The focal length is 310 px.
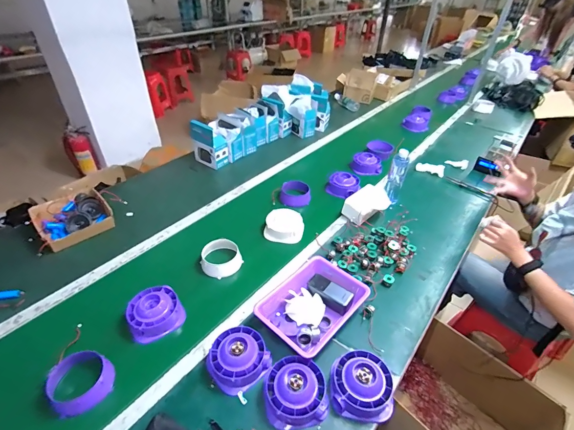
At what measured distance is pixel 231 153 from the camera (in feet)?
4.693

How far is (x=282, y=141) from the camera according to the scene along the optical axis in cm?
165.8

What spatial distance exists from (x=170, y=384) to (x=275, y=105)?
1268mm

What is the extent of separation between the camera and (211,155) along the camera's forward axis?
53.43 inches

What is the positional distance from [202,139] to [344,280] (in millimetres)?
876

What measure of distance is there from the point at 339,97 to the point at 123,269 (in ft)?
5.319

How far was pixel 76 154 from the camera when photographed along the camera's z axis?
2.249 meters

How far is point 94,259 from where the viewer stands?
1.021 m

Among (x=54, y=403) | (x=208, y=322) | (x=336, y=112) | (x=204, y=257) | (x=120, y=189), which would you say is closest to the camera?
(x=54, y=403)

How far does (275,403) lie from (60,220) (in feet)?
3.037

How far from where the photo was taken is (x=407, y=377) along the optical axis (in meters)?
1.391

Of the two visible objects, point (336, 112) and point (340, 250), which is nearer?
point (340, 250)

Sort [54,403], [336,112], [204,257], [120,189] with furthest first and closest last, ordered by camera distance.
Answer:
[336,112] > [120,189] > [204,257] > [54,403]

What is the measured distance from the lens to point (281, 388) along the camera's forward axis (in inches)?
26.06

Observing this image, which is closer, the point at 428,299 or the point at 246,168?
the point at 428,299

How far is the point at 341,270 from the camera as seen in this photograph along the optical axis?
3.026 ft

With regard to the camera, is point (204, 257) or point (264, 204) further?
point (264, 204)

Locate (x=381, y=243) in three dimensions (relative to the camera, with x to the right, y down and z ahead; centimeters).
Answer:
(31.2, 9.3, 103.4)

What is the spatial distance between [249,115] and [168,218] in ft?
2.067

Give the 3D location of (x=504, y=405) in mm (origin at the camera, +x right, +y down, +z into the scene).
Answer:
(763, 669, 1096)

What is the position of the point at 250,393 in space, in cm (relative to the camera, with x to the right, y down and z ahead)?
(-8.1, 39.9, 69.8)

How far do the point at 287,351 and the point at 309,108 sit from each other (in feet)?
4.025

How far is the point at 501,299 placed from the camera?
43.90 inches
